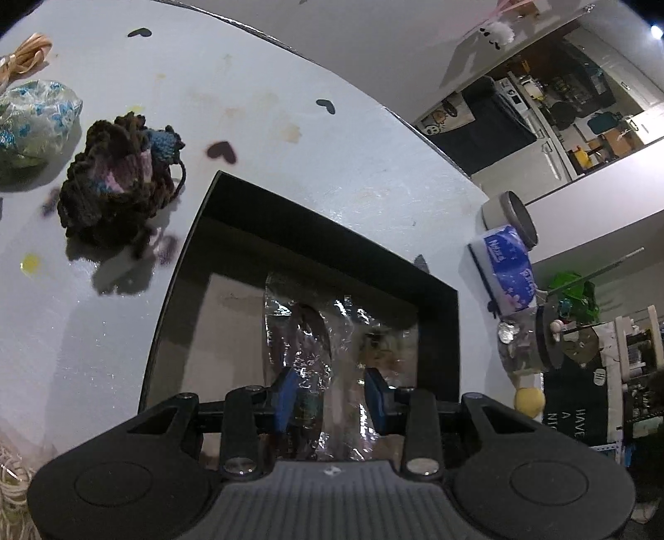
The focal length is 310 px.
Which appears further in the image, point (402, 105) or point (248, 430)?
point (402, 105)

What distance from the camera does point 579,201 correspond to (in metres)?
1.27

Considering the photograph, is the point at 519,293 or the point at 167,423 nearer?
the point at 167,423

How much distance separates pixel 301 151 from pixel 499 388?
0.39 meters

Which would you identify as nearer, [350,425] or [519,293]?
[350,425]

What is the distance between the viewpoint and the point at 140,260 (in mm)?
174

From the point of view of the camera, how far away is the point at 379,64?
0.79m

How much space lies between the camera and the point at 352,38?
0.71 meters

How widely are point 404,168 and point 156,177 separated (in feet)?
1.04

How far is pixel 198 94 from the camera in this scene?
0.23 m

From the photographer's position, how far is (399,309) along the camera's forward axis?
0.26 meters

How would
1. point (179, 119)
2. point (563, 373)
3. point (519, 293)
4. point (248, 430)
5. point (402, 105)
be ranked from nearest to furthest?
point (248, 430) → point (179, 119) → point (519, 293) → point (402, 105) → point (563, 373)

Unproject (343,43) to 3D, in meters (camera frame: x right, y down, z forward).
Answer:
(0.043, -0.827, 0.727)

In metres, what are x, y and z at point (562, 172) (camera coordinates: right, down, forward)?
(1.457, -0.820, 1.403)

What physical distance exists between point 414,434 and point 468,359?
30.7cm

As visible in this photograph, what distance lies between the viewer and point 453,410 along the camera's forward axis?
0.09 m

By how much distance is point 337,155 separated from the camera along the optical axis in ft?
1.01

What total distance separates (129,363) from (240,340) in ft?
0.25

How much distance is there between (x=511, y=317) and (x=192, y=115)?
1.520ft

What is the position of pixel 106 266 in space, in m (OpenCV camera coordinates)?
(-0.144, -0.023, 0.160)

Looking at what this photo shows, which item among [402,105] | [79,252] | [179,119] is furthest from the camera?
[402,105]

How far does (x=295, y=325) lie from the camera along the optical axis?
210 millimetres

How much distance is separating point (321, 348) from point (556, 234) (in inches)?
70.19
